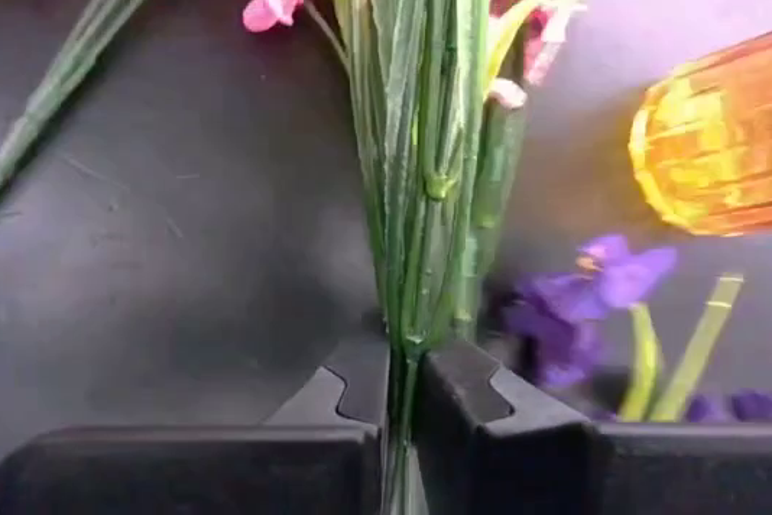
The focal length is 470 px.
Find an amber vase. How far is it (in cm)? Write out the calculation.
Pixel: (736, 132)
Edge pixels: (725, 48), (725, 235)
Apparent size = 235 - 48 = 187 px
Real size ≈ 6.3 cm
Distance = focal length × real size / apparent size = 470 × 6.3 / 187 = 15.8 cm
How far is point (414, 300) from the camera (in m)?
0.10
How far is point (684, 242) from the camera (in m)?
0.19
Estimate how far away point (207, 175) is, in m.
0.16
